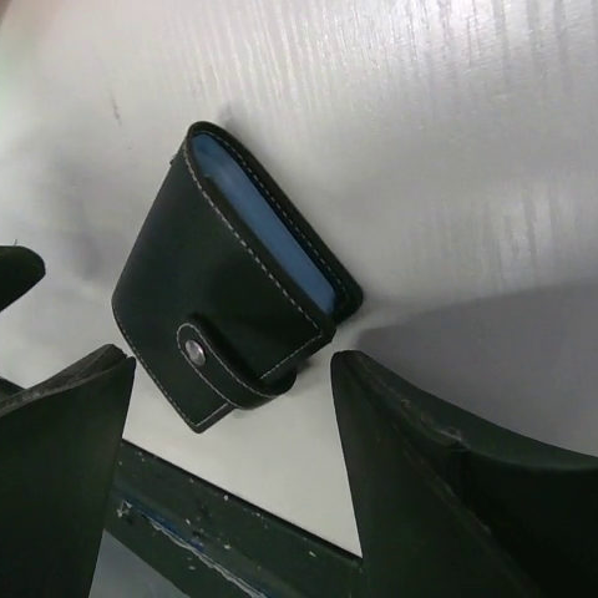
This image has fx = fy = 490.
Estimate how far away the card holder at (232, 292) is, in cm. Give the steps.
Actual size ~ 7.5 cm
Opposite edges: (152, 206), (294, 380)
Apparent size = sqrt((294 - 152)**2 + (380 - 206)**2) = 225 px
Distance from the camera = focal length * actual size / apparent size = 490 * 7.5 / 225 = 16.3 cm
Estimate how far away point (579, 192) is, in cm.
9.8
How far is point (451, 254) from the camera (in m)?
0.12
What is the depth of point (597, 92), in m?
0.09
